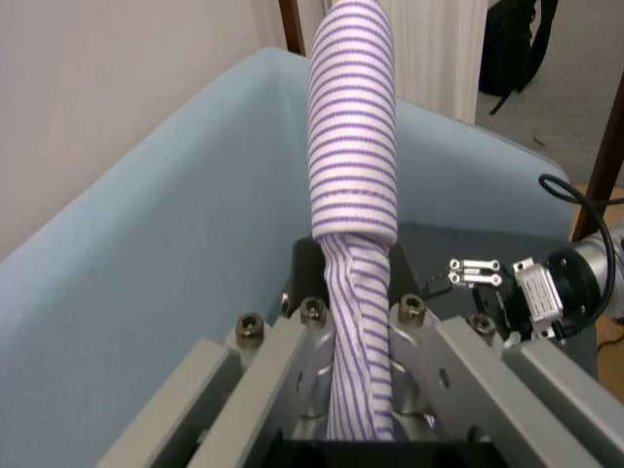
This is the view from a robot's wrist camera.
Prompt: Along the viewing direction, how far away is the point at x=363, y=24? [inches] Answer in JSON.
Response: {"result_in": 4.6}

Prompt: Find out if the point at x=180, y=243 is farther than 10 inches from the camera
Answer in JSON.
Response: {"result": true}

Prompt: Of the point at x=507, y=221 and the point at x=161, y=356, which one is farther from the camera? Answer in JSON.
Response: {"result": "point at x=507, y=221"}

